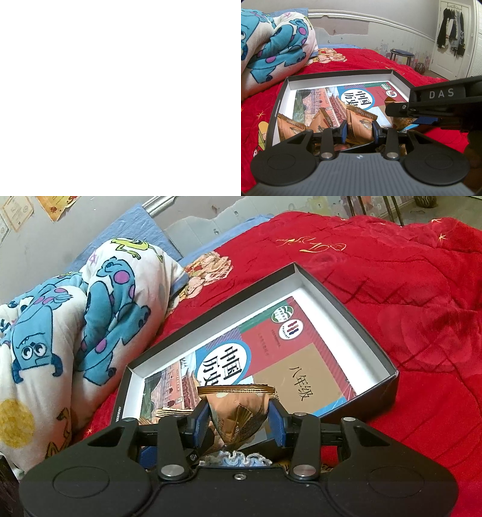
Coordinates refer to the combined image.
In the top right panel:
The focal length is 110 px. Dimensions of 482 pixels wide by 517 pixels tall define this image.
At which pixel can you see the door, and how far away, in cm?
(445, 61), 202.8 cm

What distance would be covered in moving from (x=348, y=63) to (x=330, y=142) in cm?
40.3

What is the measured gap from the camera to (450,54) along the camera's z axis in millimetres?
1847

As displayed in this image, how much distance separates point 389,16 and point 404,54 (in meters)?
0.636

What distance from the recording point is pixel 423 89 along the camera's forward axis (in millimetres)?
82

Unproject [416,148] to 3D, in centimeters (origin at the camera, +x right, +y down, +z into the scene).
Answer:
(3.7, 3.4, 6.1)

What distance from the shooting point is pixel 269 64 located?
0.242m

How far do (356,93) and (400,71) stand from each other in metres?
0.286

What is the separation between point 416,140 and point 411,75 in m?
0.407

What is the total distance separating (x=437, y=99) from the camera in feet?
0.229

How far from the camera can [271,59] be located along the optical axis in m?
0.247

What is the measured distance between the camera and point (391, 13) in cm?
120.5

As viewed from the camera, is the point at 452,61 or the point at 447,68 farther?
the point at 447,68

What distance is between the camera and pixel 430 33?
1.860 meters

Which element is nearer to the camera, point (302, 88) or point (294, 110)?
point (294, 110)

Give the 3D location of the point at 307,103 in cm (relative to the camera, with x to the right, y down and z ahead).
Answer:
(-11.4, 1.7, 22.3)

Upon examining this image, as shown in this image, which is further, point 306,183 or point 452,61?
point 452,61

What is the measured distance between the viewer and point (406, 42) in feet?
5.316
